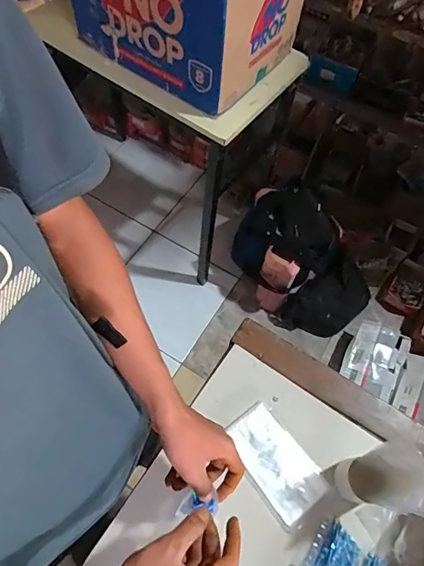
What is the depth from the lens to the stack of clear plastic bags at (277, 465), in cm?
61.1
